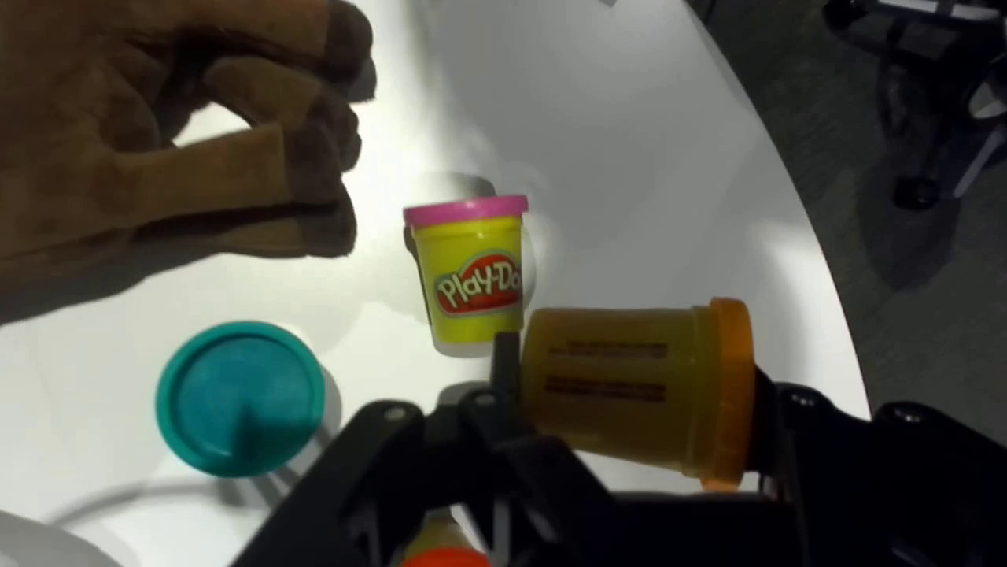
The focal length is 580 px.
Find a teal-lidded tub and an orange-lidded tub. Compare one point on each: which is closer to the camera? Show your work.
Teal-lidded tub: at (240, 398), depth ≈ 19.3 cm
Orange-lidded tub: at (621, 386), depth ≈ 13.9 cm
Comparison: 13.9 < 19.3
Closer: orange-lidded tub
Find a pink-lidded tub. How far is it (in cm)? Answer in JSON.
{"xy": [473, 276], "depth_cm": 21.7}
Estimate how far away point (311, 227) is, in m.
0.223
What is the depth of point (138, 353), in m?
0.228
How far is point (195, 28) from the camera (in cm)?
20.0
